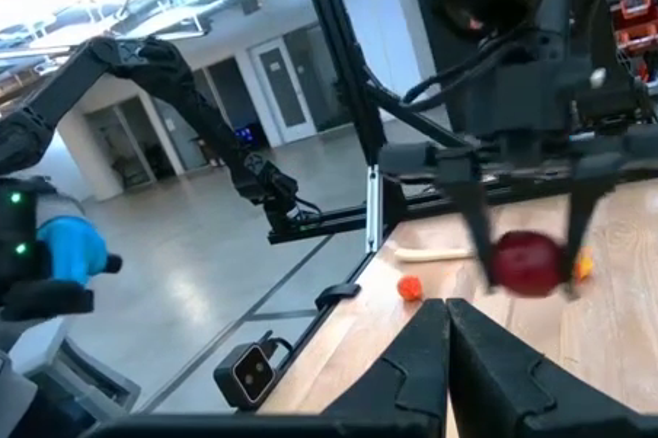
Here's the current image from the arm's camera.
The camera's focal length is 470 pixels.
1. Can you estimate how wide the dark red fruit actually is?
1.5 in
